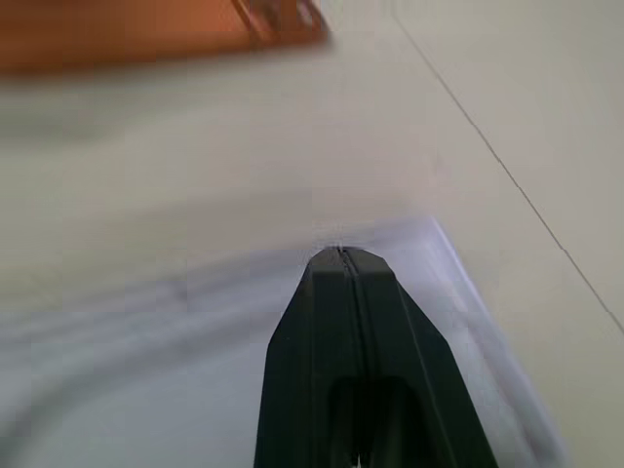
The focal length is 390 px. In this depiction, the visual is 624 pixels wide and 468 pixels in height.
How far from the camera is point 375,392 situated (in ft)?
0.190

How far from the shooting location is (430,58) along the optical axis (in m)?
0.255

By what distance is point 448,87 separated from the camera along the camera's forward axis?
0.246 metres

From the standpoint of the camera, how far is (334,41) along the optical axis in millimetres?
237

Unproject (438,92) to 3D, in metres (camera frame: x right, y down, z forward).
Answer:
(0.083, -0.089, 0.241)

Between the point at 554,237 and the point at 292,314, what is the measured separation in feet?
0.629

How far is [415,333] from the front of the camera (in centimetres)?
6.5

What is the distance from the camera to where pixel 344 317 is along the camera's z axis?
0.065m

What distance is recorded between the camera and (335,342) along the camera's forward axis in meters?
0.061

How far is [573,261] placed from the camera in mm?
200

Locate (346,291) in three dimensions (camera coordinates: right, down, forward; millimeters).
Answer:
(7, 10, 70)

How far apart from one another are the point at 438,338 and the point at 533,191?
0.191m

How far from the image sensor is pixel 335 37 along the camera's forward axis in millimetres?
239

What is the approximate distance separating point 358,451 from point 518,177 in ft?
0.679

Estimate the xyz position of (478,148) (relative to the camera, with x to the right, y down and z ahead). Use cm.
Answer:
(10.0, -5.0, 22.4)
